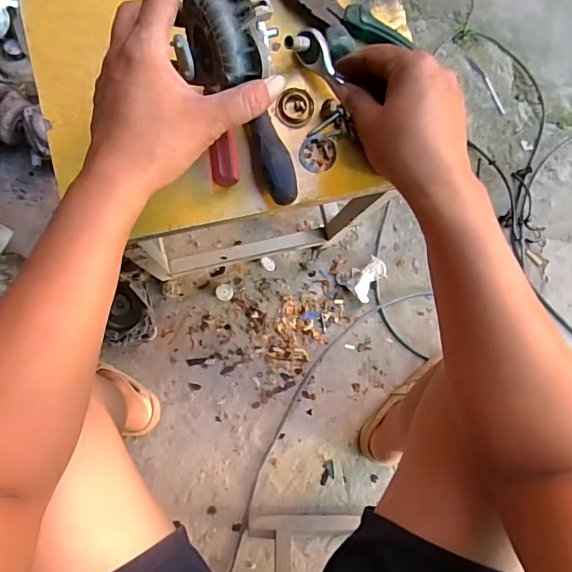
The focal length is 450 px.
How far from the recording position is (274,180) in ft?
1.21

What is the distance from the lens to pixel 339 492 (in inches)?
30.74

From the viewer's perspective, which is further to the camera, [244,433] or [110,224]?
[244,433]

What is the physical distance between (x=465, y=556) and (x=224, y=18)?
16.41 inches

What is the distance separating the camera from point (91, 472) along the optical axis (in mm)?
349

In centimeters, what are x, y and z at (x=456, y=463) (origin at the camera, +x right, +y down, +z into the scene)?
(14.0, 14.5, 37.2)

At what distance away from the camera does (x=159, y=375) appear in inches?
30.77

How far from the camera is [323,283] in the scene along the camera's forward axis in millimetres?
835

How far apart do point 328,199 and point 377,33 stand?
15.5 centimetres

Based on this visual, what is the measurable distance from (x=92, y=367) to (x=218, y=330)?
1.627ft

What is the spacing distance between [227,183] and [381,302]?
1.717 feet

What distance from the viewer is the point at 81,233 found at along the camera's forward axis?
0.26 meters

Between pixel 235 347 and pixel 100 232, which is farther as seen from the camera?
pixel 235 347

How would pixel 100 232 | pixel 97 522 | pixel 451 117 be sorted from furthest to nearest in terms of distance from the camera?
pixel 97 522 → pixel 451 117 → pixel 100 232

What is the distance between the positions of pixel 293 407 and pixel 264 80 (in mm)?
603

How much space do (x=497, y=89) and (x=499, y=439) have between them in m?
0.83

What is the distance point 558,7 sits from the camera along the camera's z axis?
0.98m

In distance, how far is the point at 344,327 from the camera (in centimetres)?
82.6

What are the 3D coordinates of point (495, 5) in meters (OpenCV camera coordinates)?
(0.448, -0.601, 0.971)

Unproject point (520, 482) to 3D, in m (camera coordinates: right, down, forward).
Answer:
(0.147, 0.123, 0.285)

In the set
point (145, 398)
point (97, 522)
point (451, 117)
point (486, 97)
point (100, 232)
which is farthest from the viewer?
point (486, 97)

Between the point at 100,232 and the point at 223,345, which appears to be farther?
the point at 223,345

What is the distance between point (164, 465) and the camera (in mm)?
762
